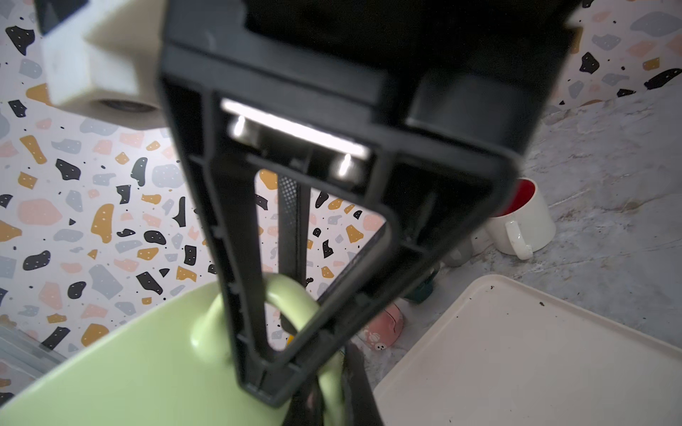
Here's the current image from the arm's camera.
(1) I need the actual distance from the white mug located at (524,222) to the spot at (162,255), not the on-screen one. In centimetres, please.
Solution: 68.6
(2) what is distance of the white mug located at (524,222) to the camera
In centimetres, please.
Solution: 33.1
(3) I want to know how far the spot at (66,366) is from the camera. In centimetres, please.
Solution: 6.2
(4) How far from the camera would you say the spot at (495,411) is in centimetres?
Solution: 25.7
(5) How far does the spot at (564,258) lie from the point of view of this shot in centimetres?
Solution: 32.3
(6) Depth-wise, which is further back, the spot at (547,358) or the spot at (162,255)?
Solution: spot at (162,255)
